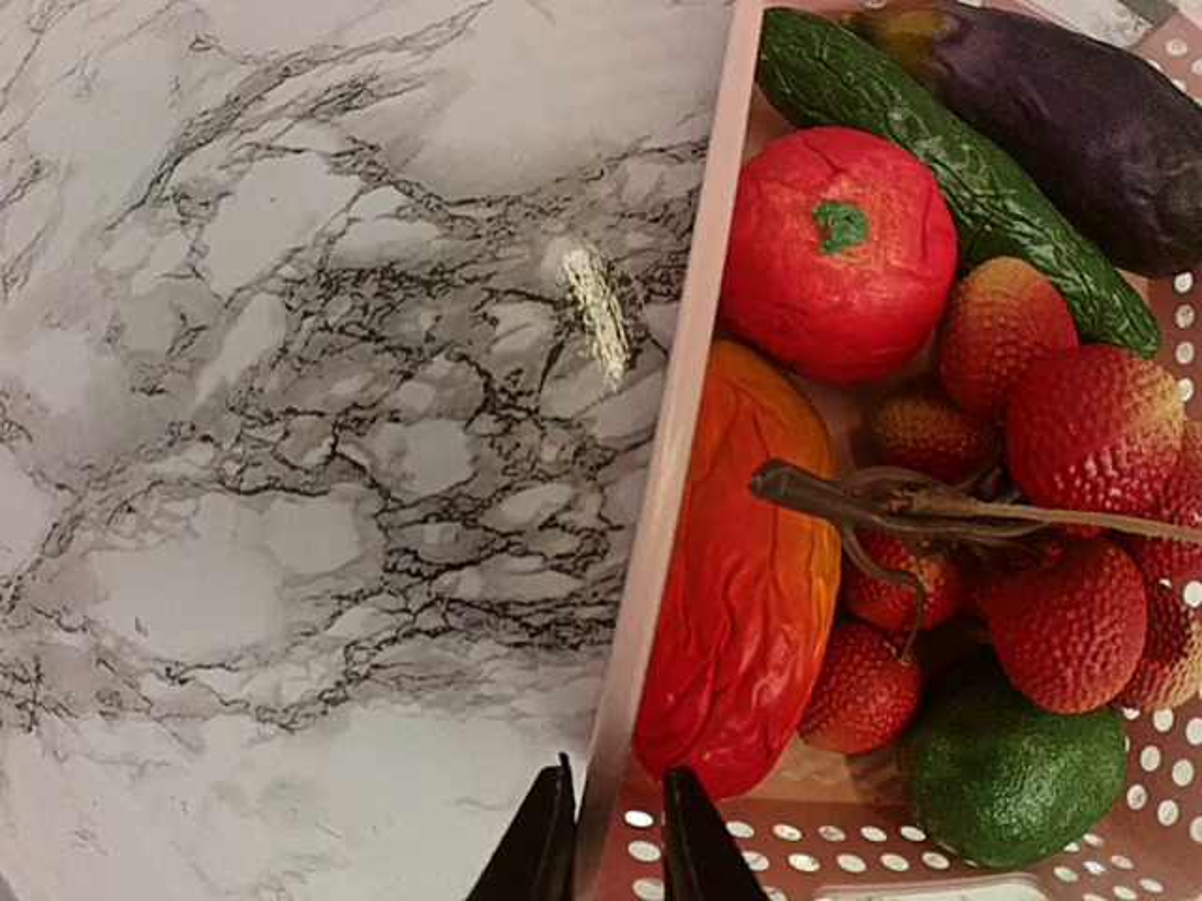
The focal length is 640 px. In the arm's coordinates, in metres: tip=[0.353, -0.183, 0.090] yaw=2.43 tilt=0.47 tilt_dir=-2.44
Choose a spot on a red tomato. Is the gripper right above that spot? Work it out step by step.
Red tomato: at (836, 254)
Going straight down, the gripper lands at: (619, 792)
Error right in the picture ≈ 0.050 m
Error up in the picture ≈ 0.097 m
Picture right, in the arm's axes = (cos(yaw), sin(yaw)) = (cos(2.43), sin(2.43)) = (-0.757, 0.653)
Picture up, in the arm's axes = (-sin(yaw), cos(yaw)) = (-0.653, -0.757)
Move = error right × picture right + error up × picture up = 0.050 × (-0.757, 0.653) + 0.097 × (-0.653, -0.757) = (-0.101, -0.041) m
Goal = tip + move = (0.353, -0.183) + (-0.101, -0.041) = (0.252, -0.224) m
Distance to move = √((-0.101)² + (-0.041)²) = 0.109 m
Lined up (within 0.02 m)? 0.109 ≥ 0.02, so no
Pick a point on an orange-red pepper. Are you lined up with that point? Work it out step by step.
Orange-red pepper: at (742, 584)
Going straight down, the gripper lands at: (619, 792)
Error right in the picture ≈ 0.028 m
Error up in the picture ≈ 0.029 m
Picture right, in the arm's axes = (cos(yaw), sin(yaw)) = (cos(2.43), sin(2.43)) = (-0.757, 0.653)
Picture up, in the arm's axes = (-sin(yaw), cos(yaw)) = (-0.653, -0.757)
Move = error right × picture right + error up × picture up = 0.028 × (-0.757, 0.653) + 0.029 × (-0.653, -0.757) = (-0.040, -0.004) m
Goal = tip + move = (0.353, -0.183) + (-0.040, -0.004) = (0.313, -0.187) m
Distance to move = √((-0.040)² + (-0.004)²) = 0.040 m
Lined up (within 0.02 m)? 0.040 ≥ 0.02, so no
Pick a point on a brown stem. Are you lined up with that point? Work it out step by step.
Brown stem: at (902, 503)
Going straight down, the gripper lands at: (619, 792)
Error right in the picture ≈ 0.068 m
Error up in the picture ≈ 0.044 m
Picture right, in the arm's axes = (cos(yaw), sin(yaw)) = (cos(2.43), sin(2.43)) = (-0.757, 0.653)
Picture up, in the arm's axes = (-sin(yaw), cos(yaw)) = (-0.653, -0.757)
Move = error right × picture right + error up × picture up = 0.068 × (-0.757, 0.653) + 0.044 × (-0.653, -0.757) = (-0.080, 0.011) m
Goal = tip + move = (0.353, -0.183) + (-0.080, 0.011) = (0.273, -0.172) m
Distance to move = √((-0.080)² + 0.011²) = 0.081 m
Lined up (within 0.02 m)? 0.081 ≥ 0.02, so no
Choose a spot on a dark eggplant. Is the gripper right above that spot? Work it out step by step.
Dark eggplant: at (1090, 113)
Going straight down, the gripper lands at: (619, 792)
Error right in the picture ≈ 0.139 m
Error up in the picture ≈ 0.150 m
Picture right, in the arm's axes = (cos(yaw), sin(yaw)) = (cos(2.43), sin(2.43)) = (-0.757, 0.653)
Picture up, in the arm's axes = (-sin(yaw), cos(yaw)) = (-0.653, -0.757)
Move = error right × picture right + error up × picture up = 0.139 × (-0.757, 0.653) + 0.150 × (-0.653, -0.757) = (-0.203, -0.023) m
Goal = tip + move = (0.353, -0.183) + (-0.203, -0.023) = (0.150, -0.206) m
Distance to move = √((-0.203)² + (-0.023)²) = 0.204 m
Lined up (within 0.02 m)? 0.204 ≥ 0.02, so no
